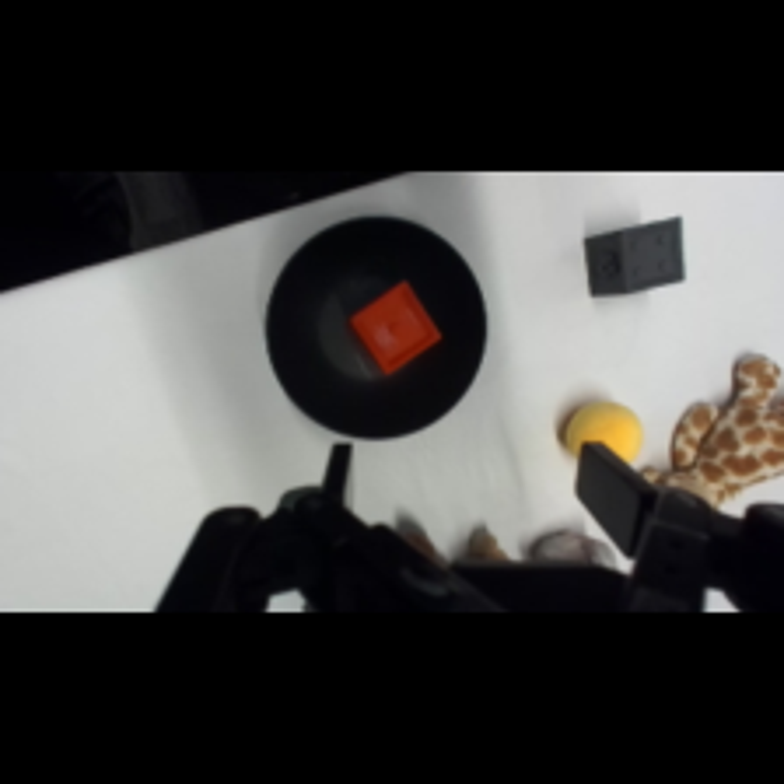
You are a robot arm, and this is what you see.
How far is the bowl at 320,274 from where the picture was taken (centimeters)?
It's about 36.5 cm away.
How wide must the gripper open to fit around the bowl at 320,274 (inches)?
Maybe 6.9 in.
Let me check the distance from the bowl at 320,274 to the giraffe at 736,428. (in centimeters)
~43.3 cm
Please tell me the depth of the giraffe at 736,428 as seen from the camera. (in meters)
Around 0.424 m.
